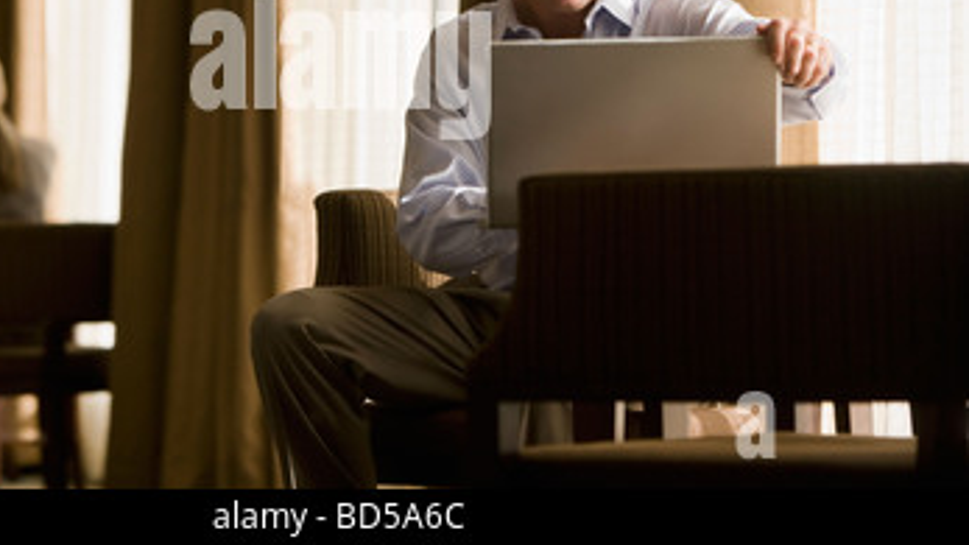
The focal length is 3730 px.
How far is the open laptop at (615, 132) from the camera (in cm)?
464.7
